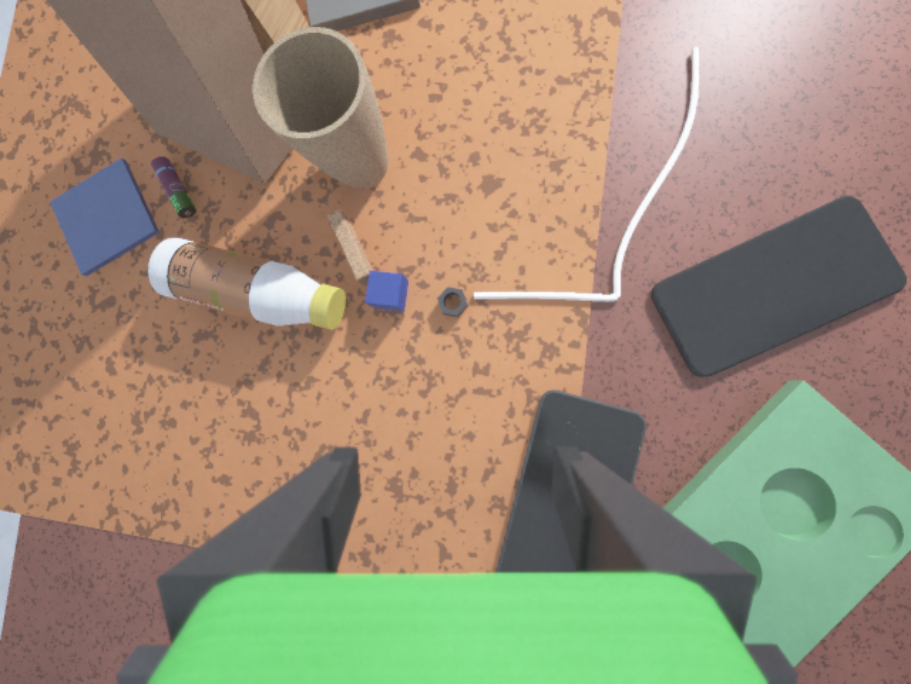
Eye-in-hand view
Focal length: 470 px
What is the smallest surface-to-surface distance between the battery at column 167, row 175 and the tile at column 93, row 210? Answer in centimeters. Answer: 2.2
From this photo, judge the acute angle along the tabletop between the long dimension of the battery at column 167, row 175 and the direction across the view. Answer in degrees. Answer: 58
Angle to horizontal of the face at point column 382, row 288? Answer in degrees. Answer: 0
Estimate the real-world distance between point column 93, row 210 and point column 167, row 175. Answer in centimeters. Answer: 7.5
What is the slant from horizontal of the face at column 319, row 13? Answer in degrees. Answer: 0
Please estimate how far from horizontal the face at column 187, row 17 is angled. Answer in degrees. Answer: 90
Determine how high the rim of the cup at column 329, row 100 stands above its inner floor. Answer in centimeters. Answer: 9.5
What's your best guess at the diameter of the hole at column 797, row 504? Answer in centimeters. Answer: 4.4
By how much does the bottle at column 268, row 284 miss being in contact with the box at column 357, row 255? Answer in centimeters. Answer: 1.2
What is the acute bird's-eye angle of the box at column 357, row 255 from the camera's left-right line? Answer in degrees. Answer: 65
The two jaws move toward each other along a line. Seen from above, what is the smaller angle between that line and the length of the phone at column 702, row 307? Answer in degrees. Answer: 24
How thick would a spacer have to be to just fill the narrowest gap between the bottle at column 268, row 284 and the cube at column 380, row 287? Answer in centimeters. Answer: 1.8
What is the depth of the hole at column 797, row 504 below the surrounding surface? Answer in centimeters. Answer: 1.1
